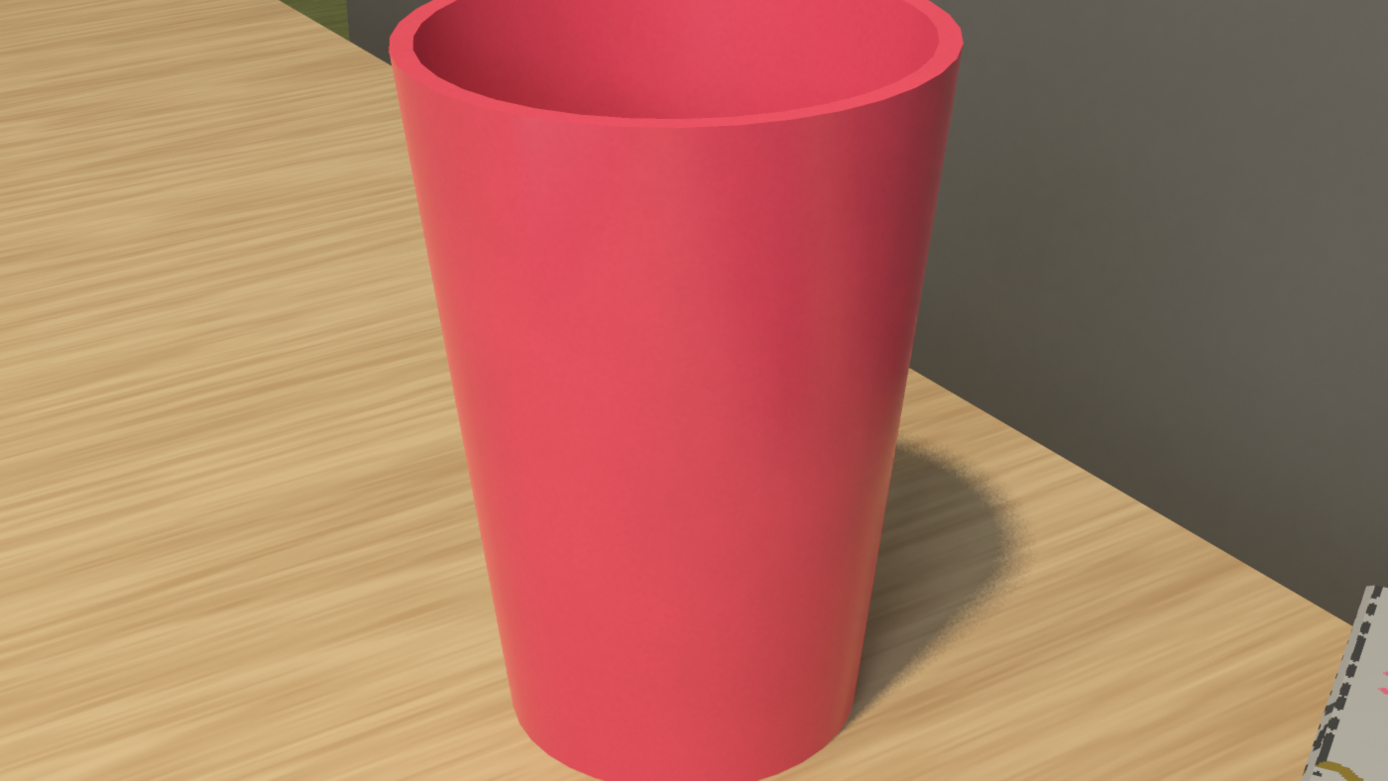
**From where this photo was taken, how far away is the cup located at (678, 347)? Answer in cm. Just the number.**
25.2

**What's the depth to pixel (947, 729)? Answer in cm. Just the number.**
30.4

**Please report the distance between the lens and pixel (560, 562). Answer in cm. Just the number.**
27.5

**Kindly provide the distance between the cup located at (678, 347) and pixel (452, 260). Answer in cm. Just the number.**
3.2

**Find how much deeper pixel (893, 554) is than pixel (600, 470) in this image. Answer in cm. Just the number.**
8.5

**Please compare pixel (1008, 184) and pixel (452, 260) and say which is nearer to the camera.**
pixel (452, 260)

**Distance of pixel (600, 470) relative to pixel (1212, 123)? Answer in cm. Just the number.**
36.9

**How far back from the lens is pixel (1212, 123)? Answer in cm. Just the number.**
58.5

